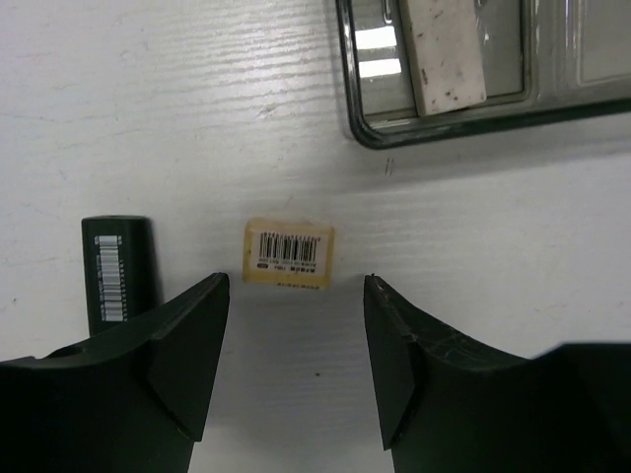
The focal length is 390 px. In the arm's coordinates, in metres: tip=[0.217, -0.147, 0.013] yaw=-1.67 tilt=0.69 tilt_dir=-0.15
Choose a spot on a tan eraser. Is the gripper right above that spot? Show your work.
Tan eraser: at (288, 254)
Going straight down, the gripper lands at: (294, 283)
Error right in the image: about -0.001 m
Error up in the image: about 0.014 m
Image right, in the arm's axes = (cos(yaw), sin(yaw)) = (cos(-1.67), sin(-1.67)) = (-0.099, -0.995)
Image up, in the arm's axes = (-sin(yaw), cos(yaw)) = (0.995, -0.099)
Move = error right * image right + error up * image up = -0.001 * (-0.099, -0.995) + 0.014 * (0.995, -0.099) = (0.014, 0.000) m
Goal = tip + move = (0.217, -0.147) + (0.014, 0.000) = (0.231, -0.147) m
Distance to move = sqrt(0.014^2 + 0.000^2) = 0.014 m
Lined up (within 0.02 m)? 0.014 < 0.02, so yes
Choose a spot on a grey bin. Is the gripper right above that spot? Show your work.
Grey bin: at (444, 126)
Going straight down, the gripper lands at: (294, 283)
Error right in the image: about 0.054 m
Error up in the image: about 0.059 m
Image right, in the arm's axes = (cos(yaw), sin(yaw)) = (cos(-1.67), sin(-1.67)) = (-0.099, -0.995)
Image up, in the arm's axes = (-sin(yaw), cos(yaw)) = (0.995, -0.099)
Move = error right * image right + error up * image up = 0.054 * (-0.099, -0.995) + 0.059 * (0.995, -0.099) = (0.053, -0.060) m
Goal = tip + move = (0.217, -0.147) + (0.053, -0.060) = (0.270, -0.207) m
Distance to move = sqrt(0.053^2 + (-0.060)^2) = 0.080 m
Lined up (within 0.02 m)? 0.080 >= 0.02, so no
